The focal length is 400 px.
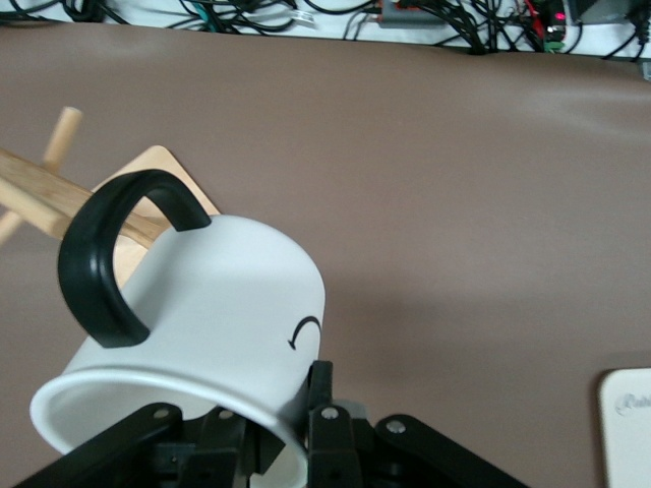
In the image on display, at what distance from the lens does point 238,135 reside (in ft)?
1.643

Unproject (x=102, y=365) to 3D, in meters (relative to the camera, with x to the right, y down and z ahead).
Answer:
(-0.064, 0.033, 0.111)

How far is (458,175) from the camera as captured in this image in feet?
1.737

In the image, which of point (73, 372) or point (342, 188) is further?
point (342, 188)

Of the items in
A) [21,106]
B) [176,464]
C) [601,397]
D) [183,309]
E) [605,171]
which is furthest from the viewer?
[605,171]

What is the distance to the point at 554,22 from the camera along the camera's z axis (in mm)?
551

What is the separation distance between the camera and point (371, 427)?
0.392 feet

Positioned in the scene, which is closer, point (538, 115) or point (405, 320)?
point (405, 320)

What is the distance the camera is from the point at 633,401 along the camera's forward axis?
20.62 inches

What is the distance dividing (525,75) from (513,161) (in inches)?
5.04

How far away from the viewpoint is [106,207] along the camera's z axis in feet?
0.371

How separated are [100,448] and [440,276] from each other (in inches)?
18.23

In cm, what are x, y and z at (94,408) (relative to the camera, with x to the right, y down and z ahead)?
(-8.4, 5.7, 14.0)

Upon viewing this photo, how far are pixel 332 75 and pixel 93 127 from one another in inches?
12.13

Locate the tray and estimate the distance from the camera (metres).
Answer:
(629, 427), 0.519 metres

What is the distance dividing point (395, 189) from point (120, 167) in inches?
13.60

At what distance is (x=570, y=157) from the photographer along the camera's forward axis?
1.808 ft

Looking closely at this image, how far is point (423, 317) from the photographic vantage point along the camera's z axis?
0.505 metres
